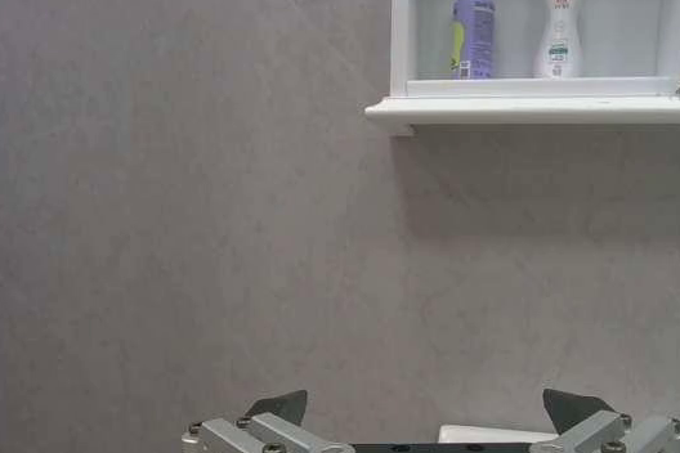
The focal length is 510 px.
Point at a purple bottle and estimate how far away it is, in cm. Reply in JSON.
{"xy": [473, 16], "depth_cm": 52.8}
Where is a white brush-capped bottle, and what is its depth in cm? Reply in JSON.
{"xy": [559, 52], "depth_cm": 53.3}
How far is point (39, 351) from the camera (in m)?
0.764
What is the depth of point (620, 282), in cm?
60.4
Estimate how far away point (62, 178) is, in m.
0.714
